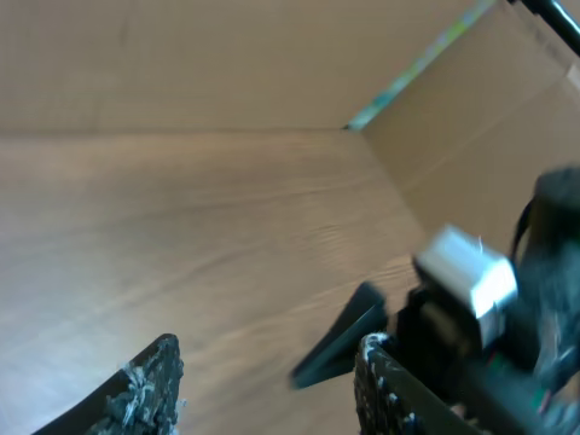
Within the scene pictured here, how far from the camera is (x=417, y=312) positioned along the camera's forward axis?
0.256m

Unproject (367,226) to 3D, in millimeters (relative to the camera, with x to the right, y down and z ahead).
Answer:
(176, 21, 904)

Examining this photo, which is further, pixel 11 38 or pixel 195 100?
pixel 195 100

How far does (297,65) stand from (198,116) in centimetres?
20.8

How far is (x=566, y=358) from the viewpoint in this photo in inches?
8.41

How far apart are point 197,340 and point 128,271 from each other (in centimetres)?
13.3

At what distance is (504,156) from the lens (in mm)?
889

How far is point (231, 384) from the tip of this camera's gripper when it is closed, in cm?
47.7

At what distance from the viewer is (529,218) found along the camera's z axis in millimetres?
240

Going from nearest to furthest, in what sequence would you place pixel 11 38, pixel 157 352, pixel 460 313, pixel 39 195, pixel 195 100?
pixel 157 352
pixel 460 313
pixel 11 38
pixel 39 195
pixel 195 100

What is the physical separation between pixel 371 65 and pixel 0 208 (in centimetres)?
74.4

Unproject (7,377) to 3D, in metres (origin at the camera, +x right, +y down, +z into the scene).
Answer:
(-0.294, 0.167, 0.391)

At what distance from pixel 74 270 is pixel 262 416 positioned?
0.315m

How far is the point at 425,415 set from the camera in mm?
61

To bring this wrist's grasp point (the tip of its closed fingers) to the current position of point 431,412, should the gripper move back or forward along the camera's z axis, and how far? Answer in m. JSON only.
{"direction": "back", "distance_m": 0.032}

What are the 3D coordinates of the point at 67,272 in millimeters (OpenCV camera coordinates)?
(-281, 69, 479)

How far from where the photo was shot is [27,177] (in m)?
0.513

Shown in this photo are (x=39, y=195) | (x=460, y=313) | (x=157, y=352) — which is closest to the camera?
(x=157, y=352)

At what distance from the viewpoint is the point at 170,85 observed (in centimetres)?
61.0

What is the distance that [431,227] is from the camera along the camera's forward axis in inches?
40.58

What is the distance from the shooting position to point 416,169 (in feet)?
3.403

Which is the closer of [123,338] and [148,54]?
[123,338]

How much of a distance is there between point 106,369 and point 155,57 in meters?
0.419

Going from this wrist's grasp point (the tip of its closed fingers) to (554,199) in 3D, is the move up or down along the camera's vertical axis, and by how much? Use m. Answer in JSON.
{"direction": "up", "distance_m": 0.043}

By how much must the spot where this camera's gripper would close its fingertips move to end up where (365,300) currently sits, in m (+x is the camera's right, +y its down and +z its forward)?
(0.053, 0.019, 0.157)

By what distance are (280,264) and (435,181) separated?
20.60 inches

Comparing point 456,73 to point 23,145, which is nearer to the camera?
point 23,145
